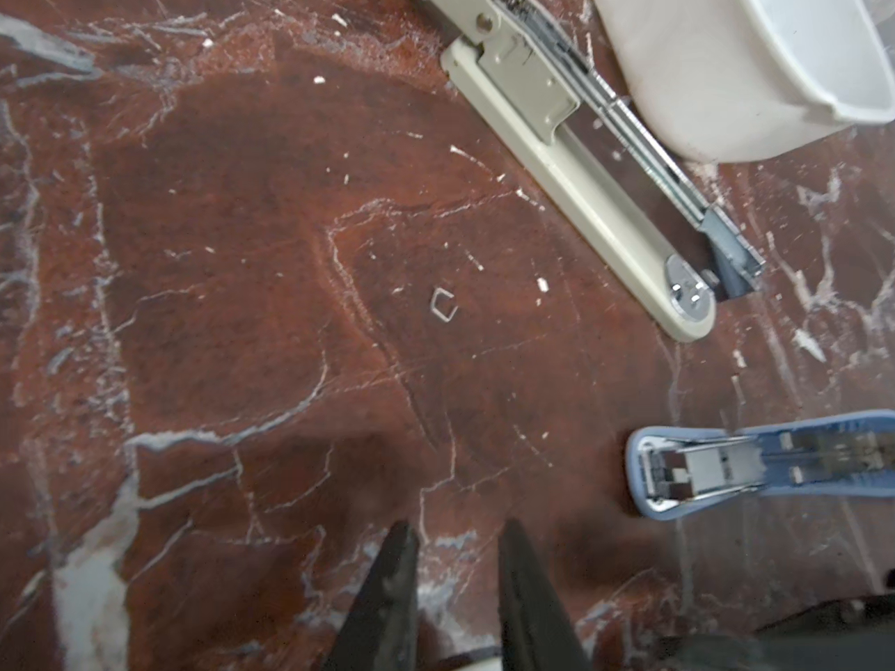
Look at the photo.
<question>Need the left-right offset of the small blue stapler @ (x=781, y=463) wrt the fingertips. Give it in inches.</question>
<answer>right by 4.8 in</answer>
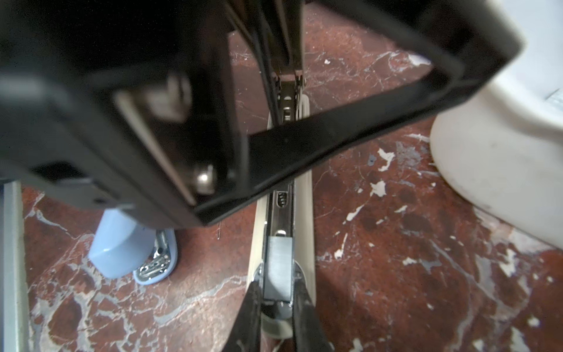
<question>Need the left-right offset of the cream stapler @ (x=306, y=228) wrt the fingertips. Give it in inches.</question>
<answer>right by 0.8 in</answer>
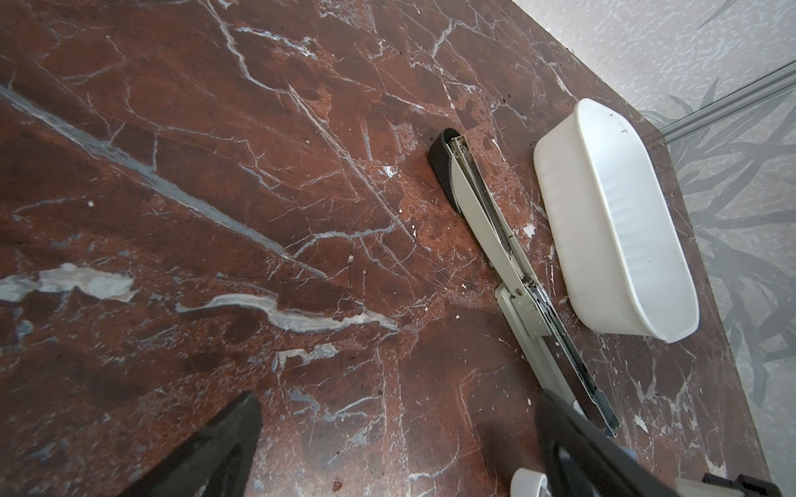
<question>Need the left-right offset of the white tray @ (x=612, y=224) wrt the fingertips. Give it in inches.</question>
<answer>right by 7.9 in</answer>
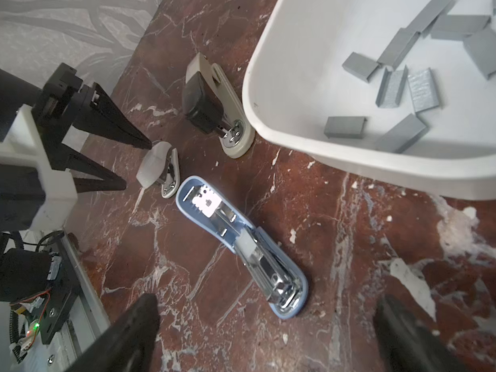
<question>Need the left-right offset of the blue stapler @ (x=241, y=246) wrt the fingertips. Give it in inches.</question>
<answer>left by 0.5 in</answer>
